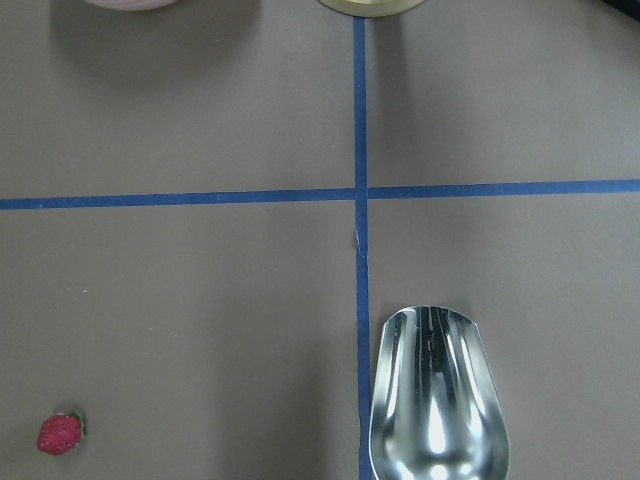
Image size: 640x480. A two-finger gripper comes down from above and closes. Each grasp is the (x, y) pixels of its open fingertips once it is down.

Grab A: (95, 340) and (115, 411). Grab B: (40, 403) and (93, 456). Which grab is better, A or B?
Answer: B

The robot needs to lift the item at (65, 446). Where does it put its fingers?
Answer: [[38, 402], [91, 461]]

